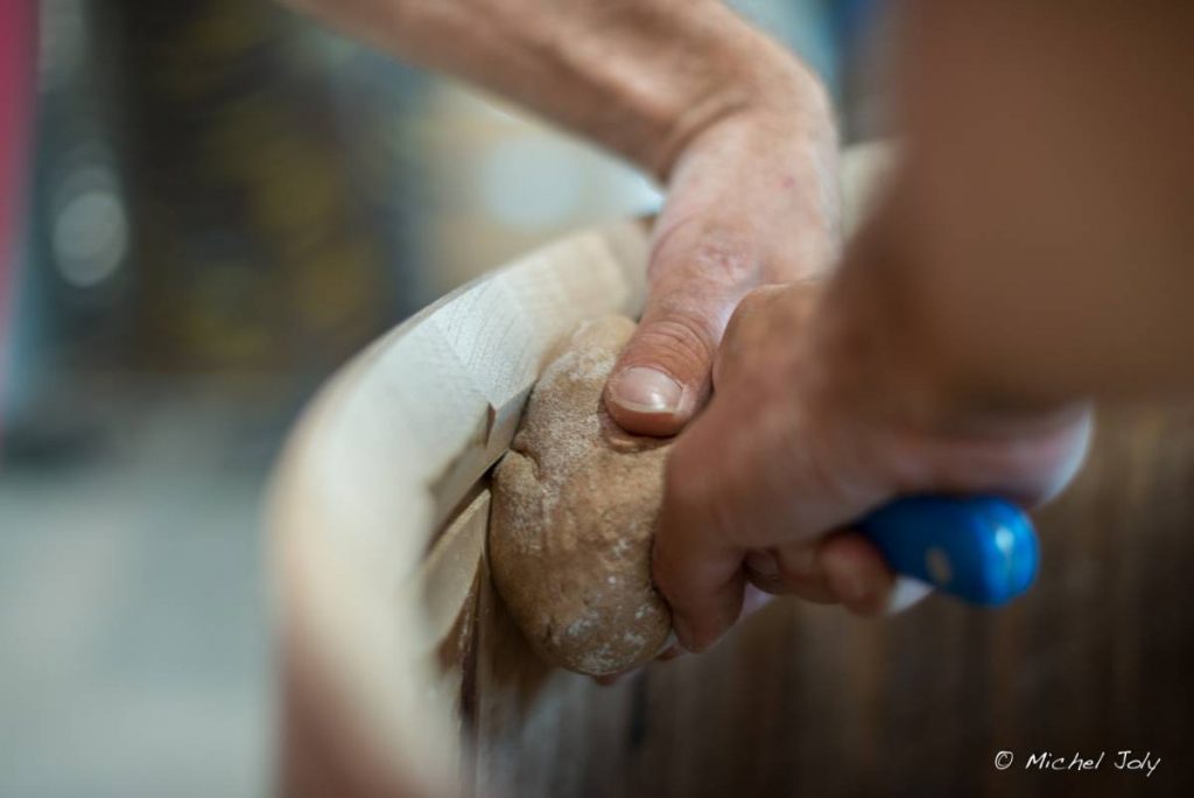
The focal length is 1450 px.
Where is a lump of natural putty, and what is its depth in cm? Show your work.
Position in the image: (580, 517)
Edges: (576, 331), (587, 671)
Size in pixels = sqrt((587 - 576)^2 + (671 - 331)^2) = 340 px
Physical size ≈ 11.0 cm
Depth = focal length * physical size / size in pixels = 1450 * 11.0 / 340 = 46.9 cm
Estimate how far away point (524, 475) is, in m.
0.476
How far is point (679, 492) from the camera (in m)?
0.431
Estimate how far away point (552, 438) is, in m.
0.477
